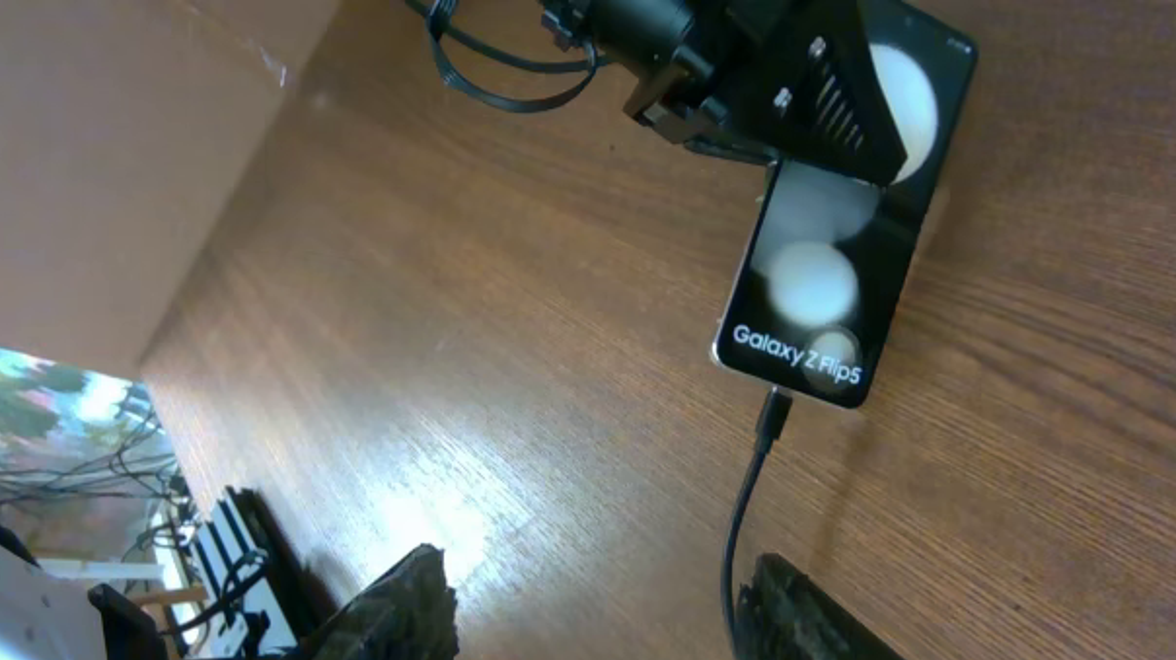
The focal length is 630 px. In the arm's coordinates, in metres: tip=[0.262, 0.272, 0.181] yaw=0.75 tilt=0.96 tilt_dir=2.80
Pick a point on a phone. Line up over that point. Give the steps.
Phone: pixel (826, 261)
Spot straight below the gripper: (876, 598)
Error right in the image ≈ 0.012 m (measured in the arm's xy plane; from this camera angle, the point appears left of the landing spot)
Error up in the image ≈ 0.114 m
Image right, in the arm's axes = (cos(yaw), sin(yaw)) = (cos(0.75), sin(0.75)) = (0.732, 0.682)
Image up, in the arm's axes = (-sin(yaw), cos(yaw)) = (-0.682, 0.732)
Move = error right × image right + error up × image up = 0.012 × (0.732, 0.682) + 0.114 × (-0.682, 0.732) = (-0.069, 0.092) m
New position = tip + move = (0.262, 0.272) + (-0.069, 0.092) = (0.193, 0.364) m
Distance to move = √((-0.069)² + 0.092²) = 0.115 m
Lined up already (within 0.02 m)? 0.115 ≥ 0.02, so no
